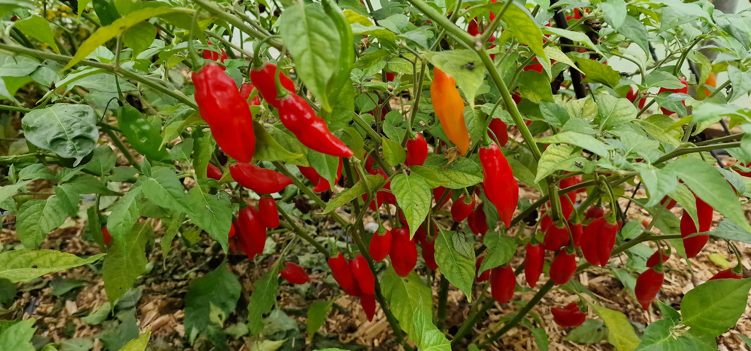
> How wide does the green leaf at <126, 261> measure, in cm? A rough figure will do. Reply in plain English.
About 4 cm.
> Let me know the length of the small red pepper at <259, 178>. Measure in cm. A rough figure will do. Reply in plain English.
Approximately 5 cm.
> how big is the red chili pepper at <224, 112> lengthwise
Measure in cm. A rough figure will do. Reply in plain English.
Probably 5 cm.
> the depth at the small red pepper at <259, 178>, in cm? A rough figure will do. Reply in plain English.
Roughly 39 cm from the viewpoint.
> Give me the range from the camera to the red chili pepper at <224, 112>. Measure in cm. A rough figure will do. Reply in plain English.
The depth is 27 cm.
> How far from the camera would you say the green leaf at <126, 261> is, in cm? A rough figure will do. Reply in plain English.
It's roughly 46 cm from the lens.
